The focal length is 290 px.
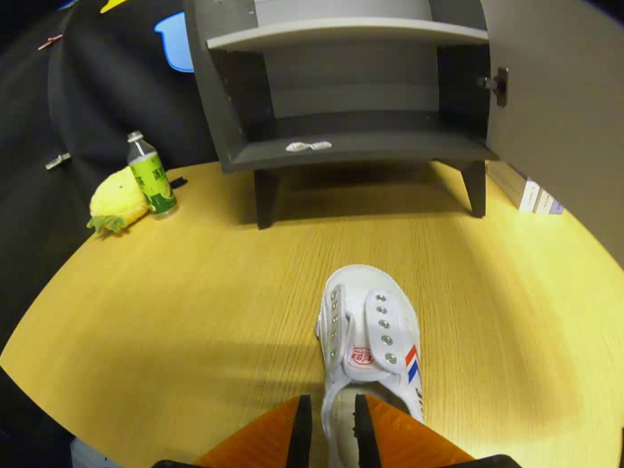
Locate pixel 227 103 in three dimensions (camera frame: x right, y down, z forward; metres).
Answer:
(-0.110, -0.196, 0.336)

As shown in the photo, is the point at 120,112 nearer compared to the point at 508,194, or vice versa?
the point at 508,194

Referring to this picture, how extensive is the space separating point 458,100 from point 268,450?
53.8 centimetres

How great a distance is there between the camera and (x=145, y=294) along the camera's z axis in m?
0.37

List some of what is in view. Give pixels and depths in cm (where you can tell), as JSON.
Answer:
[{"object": "bottle", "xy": [150, 174], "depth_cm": 47.7}, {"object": "dark grey cabinet", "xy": [345, 76], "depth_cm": 49.9}, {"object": "shoe", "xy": [371, 350]}, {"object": "yellow plush toy", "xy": [116, 203], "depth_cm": 50.1}, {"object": "beige door", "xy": [615, 176]}]

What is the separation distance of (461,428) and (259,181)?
16.14 inches

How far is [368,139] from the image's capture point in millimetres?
364

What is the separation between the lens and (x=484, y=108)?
30.8cm

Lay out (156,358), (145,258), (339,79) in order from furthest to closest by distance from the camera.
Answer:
1. (339,79)
2. (145,258)
3. (156,358)

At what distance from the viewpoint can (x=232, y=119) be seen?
0.35m

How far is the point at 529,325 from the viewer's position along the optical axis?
0.23 m

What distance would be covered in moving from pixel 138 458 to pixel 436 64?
812mm

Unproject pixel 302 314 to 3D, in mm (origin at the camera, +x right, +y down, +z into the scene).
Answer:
(-11, 97, 300)

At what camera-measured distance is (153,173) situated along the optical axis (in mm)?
482

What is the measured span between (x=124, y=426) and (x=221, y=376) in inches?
5.74

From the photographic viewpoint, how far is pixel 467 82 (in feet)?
1.12

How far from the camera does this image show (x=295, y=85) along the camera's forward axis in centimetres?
52.1

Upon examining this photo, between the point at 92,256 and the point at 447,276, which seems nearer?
the point at 447,276
